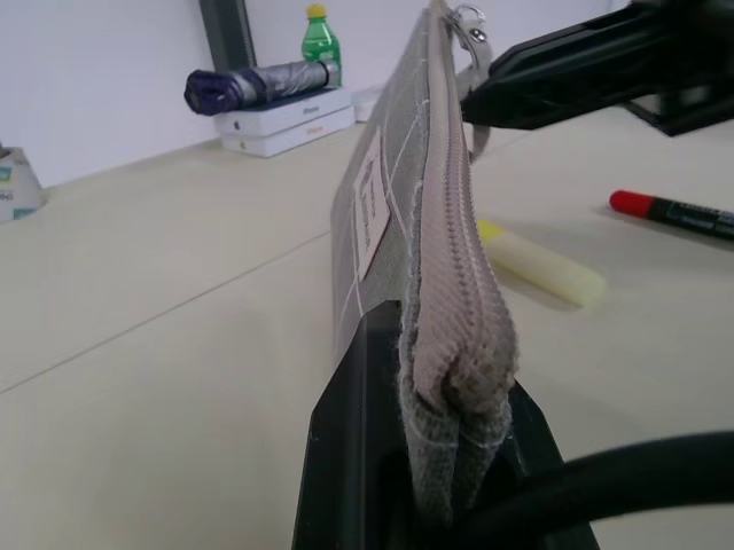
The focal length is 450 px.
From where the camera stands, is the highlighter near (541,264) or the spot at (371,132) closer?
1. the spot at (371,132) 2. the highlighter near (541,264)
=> 1
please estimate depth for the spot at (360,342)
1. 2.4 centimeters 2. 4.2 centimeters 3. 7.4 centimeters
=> 3
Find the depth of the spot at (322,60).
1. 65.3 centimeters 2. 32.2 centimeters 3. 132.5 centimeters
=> 1
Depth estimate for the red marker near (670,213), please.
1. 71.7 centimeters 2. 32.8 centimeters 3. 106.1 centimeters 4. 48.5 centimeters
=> 2
